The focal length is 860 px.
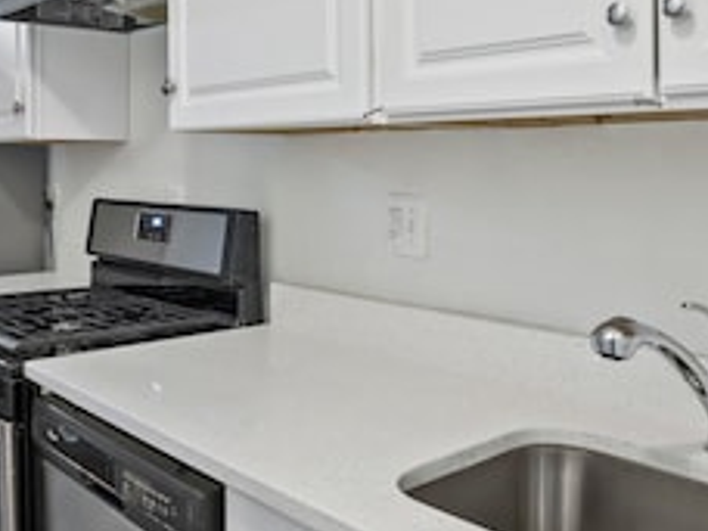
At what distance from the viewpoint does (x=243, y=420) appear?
135 centimetres

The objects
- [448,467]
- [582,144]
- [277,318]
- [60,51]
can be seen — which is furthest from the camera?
[60,51]

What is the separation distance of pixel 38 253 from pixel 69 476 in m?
1.78

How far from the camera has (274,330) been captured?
2.03 metres

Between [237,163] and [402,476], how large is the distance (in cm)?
128

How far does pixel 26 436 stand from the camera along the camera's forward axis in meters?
1.70

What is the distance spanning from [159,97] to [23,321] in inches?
33.3

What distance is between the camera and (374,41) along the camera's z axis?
4.51 feet

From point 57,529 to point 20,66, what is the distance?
1463mm

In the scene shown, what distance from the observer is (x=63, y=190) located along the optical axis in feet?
10.1

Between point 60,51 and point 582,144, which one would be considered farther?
point 60,51

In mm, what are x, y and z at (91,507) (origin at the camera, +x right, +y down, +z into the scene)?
(-454, 407, 1503)

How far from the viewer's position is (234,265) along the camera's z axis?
2.10 m

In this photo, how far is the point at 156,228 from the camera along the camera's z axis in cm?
230

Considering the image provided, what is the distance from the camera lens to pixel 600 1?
107 cm

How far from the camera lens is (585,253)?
1.50 meters

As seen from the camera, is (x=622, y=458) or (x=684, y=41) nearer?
(x=684, y=41)

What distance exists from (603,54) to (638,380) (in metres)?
0.57

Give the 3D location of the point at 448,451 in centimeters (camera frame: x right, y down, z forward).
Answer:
(13, 25, 125)

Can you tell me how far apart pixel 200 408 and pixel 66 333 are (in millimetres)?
594

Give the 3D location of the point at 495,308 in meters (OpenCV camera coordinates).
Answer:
(0.26, 0.07, 1.65)

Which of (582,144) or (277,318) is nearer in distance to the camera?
(582,144)

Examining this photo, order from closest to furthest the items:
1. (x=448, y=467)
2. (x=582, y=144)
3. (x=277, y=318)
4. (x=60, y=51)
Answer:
(x=448, y=467) → (x=582, y=144) → (x=277, y=318) → (x=60, y=51)
